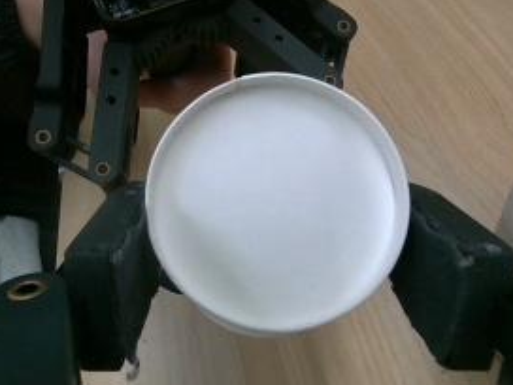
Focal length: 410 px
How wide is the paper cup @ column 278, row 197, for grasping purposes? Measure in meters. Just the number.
0.054
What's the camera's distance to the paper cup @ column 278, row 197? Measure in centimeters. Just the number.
8.5
